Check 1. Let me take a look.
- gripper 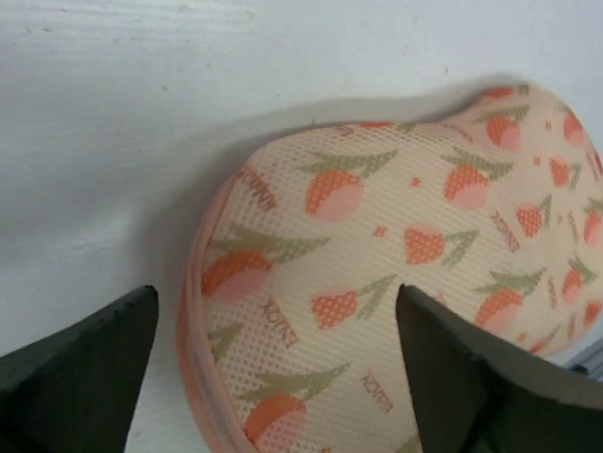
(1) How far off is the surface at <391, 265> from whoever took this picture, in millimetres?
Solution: That's 205 mm.
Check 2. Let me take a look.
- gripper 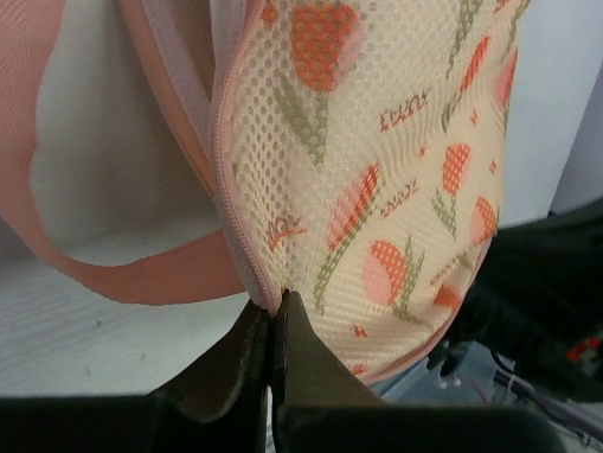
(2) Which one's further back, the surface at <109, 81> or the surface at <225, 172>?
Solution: Probably the surface at <109, 81>.
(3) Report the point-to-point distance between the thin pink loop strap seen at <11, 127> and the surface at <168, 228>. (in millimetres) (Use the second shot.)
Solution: About 70 mm apart.
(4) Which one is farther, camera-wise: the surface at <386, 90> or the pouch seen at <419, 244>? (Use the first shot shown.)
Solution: Looks like the surface at <386, 90>.
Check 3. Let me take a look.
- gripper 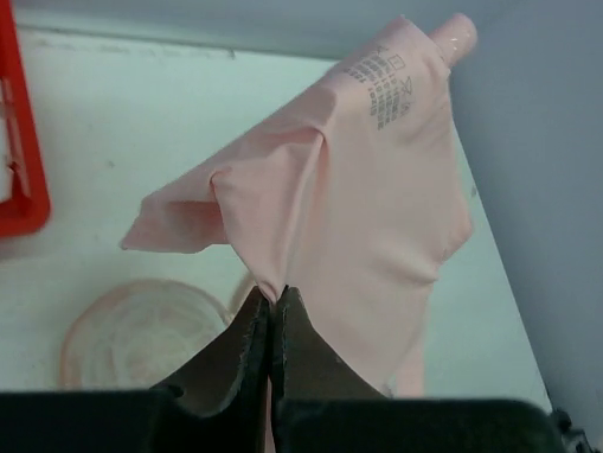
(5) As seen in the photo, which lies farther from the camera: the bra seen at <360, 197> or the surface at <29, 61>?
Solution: The surface at <29, 61> is deeper.
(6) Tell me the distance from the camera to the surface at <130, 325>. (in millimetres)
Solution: The camera is 470 mm from the surface at <130, 325>.
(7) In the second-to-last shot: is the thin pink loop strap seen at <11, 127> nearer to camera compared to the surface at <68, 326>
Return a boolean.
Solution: true
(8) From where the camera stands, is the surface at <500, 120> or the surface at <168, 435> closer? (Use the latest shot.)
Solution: The surface at <168, 435> is nearer.
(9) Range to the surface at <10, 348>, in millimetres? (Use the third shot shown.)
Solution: The depth is 412 mm.
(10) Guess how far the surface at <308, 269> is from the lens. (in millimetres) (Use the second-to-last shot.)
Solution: The camera is 146 mm from the surface at <308, 269>.
